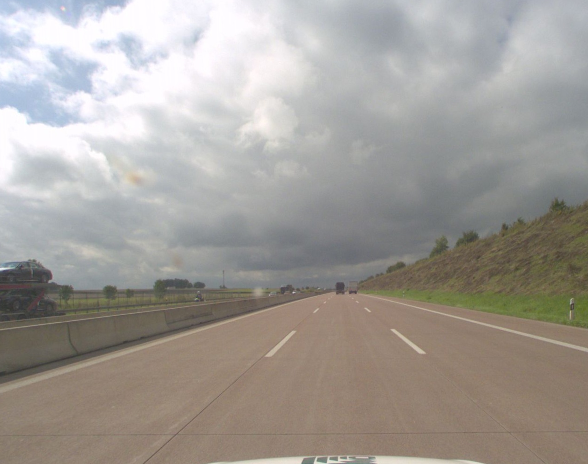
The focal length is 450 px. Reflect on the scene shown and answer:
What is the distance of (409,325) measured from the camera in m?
17.0

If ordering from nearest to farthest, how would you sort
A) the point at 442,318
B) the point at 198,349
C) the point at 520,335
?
the point at 198,349
the point at 520,335
the point at 442,318

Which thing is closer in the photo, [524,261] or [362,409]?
[362,409]

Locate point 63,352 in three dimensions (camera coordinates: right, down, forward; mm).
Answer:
(-5136, 2723, 10464)

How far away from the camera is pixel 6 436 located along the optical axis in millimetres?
4869

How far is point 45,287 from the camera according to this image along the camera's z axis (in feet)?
96.2

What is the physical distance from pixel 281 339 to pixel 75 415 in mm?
8146

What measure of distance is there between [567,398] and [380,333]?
9073 millimetres

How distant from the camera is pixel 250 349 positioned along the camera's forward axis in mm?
11310

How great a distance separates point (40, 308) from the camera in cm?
2871

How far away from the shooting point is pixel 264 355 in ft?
33.4

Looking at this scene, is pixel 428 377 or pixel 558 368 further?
pixel 558 368

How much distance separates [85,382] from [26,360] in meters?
2.47

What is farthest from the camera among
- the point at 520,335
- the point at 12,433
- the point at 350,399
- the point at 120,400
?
the point at 520,335

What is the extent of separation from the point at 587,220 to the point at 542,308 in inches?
841

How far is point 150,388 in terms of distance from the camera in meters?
6.95

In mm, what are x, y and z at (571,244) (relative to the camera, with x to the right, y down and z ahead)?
(23104, 1048, 35743)

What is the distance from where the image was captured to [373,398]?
594 centimetres

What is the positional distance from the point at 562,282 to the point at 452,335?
796 inches

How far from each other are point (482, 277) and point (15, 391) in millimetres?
46224

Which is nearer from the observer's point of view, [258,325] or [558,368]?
[558,368]

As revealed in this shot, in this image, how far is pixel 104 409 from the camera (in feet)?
19.5

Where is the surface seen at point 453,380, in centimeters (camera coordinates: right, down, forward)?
(258, 235, 685)
